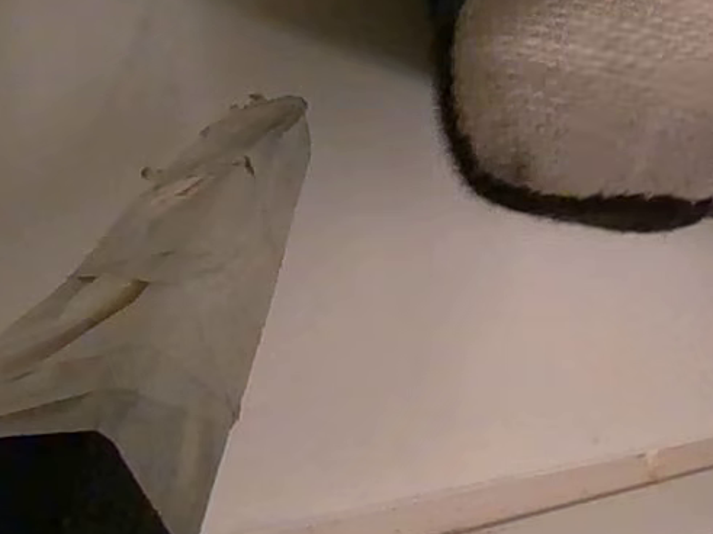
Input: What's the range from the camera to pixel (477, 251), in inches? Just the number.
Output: 8.8
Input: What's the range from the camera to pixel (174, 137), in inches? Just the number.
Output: 7.2
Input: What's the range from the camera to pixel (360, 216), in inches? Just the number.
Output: 8.1
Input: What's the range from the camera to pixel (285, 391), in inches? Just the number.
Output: 7.7
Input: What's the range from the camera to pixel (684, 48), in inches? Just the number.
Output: 5.3
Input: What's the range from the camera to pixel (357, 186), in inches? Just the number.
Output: 8.1
